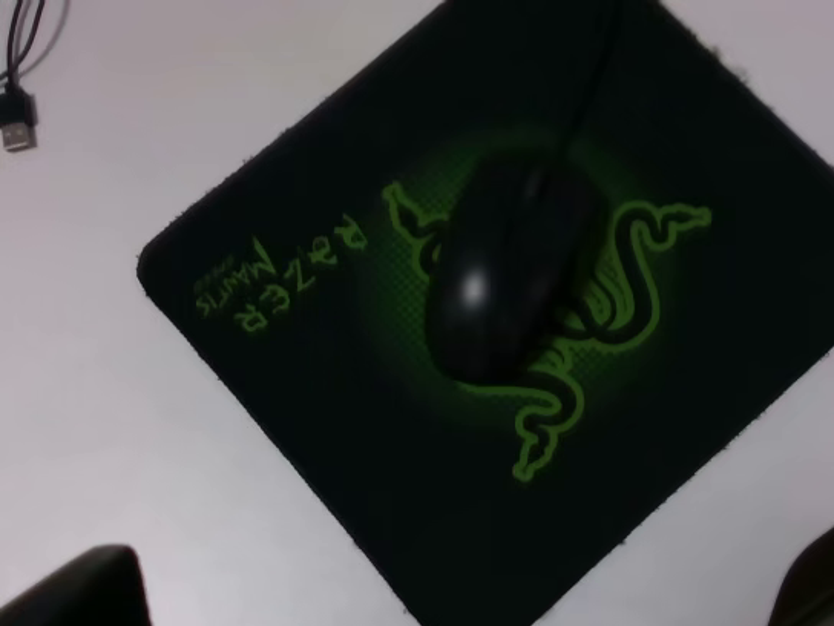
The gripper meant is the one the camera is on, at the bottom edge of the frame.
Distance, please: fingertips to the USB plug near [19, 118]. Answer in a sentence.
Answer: The Euclidean distance from the gripper fingertips to the USB plug near [19, 118] is 0.427 metres.
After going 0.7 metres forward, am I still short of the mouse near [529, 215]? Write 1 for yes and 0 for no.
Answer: 0
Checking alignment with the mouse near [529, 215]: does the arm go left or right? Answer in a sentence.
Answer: The lateral correction needed for the mouse near [529, 215] is to the right.
